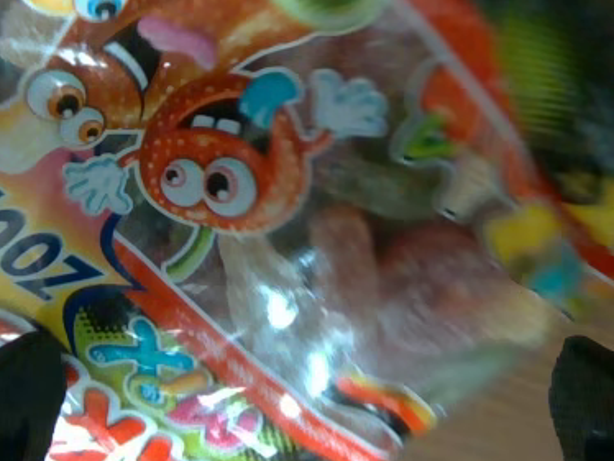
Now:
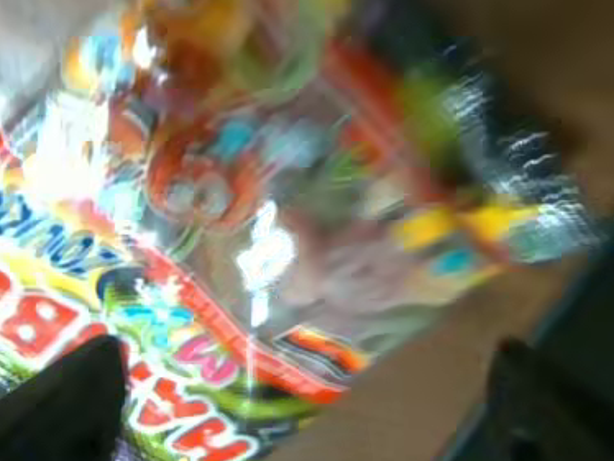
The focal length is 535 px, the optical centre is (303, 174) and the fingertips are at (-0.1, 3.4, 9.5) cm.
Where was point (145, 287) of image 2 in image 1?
[130, 315]
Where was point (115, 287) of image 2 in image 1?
[90, 313]
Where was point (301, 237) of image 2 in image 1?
[356, 242]
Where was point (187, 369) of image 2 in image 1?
[187, 432]
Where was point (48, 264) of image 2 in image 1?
out of view
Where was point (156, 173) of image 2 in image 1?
[154, 146]
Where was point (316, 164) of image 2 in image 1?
[380, 139]
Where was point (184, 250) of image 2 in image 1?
[189, 263]
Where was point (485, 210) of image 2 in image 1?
[600, 202]
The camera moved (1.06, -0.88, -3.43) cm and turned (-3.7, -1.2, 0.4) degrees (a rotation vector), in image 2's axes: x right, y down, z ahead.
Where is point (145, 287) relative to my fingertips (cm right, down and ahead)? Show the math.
Match in image 1: (130, 315)
Lens distortion: small
Without the rotation = (130, 315) rotated by (3.7, 1.2, -0.4) degrees = (146, 279)
Disparity in y = 279 - 287 = -8 px, too small to triangulate
Depth ≈ 12.4 cm
Right of the camera = (x - centre x) * depth / focal length = (145 - 303) * 12.4 / 535 = -3.7 cm
Down from the camera = (y - centre y) * depth / focal length = (287 - 174) * 12.4 / 535 = 2.6 cm
From the fingertips = (right, down, depth) - fingertips = (-3.7, 2.6, 12.4) - (-0.1, 3.4, 9.5) = (-3.6, -0.8, 2.9) cm
Between the fingers? no
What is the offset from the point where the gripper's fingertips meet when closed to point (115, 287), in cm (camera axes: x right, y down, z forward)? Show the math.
Match in image 1: (90, 313)
Lens distortion: small
Without the rotation = (90, 313) rotated by (3.7, 1.2, -0.4) degrees = (107, 277)
Disparity in y = 277 - 287 = -10 px
Pixels from centre = 277 - 174 = 103 px
Depth = (focal length * move down - pixels from centre * move ahead) / disparity = (535 * (-0.88) - 103 * (-3.43)) / (-10) = (-470.8 - (-353.29)) / (-10) = -117.51 / (-10) = 11.8 cm
Right of the camera = (x - centre x) * depth / focal length = (115 - 303) * 11.8 / 535 = -4.1 cm
Down from the camera = (y - centre y) * depth / focal length = (287 - 174) * 11.8 / 535 = 2.5 cm
From the fingertips = (right, down, depth) - fingertips = (-4.1, 2.5, 11.8) - (-0.1, 3.4, 9.5) = (-4.0, -0.9, 2.3) cm
Between the fingers? no
